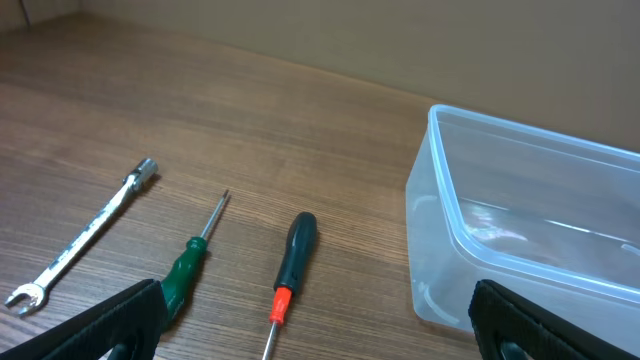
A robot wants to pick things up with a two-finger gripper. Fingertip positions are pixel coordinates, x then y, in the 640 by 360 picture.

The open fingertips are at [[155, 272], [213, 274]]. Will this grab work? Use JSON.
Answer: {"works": true}

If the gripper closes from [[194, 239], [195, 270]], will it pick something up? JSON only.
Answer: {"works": false, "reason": "finger_hits_object"}

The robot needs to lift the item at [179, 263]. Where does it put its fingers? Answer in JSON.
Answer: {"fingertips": [[157, 270], [210, 279]]}

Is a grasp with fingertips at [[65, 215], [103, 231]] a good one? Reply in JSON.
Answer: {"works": false, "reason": "slips"}

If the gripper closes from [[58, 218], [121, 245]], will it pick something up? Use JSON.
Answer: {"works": false, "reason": "slips"}

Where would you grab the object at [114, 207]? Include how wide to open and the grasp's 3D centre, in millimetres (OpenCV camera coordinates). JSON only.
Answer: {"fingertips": [[118, 177], [150, 192]], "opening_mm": 36, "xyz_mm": [-166, 4, 288]}

